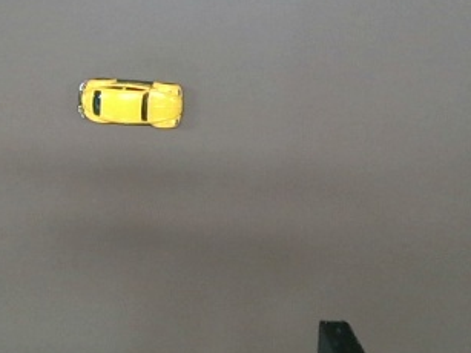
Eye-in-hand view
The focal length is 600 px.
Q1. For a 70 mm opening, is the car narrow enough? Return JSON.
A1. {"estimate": true}

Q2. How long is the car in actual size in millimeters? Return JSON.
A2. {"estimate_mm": 108}

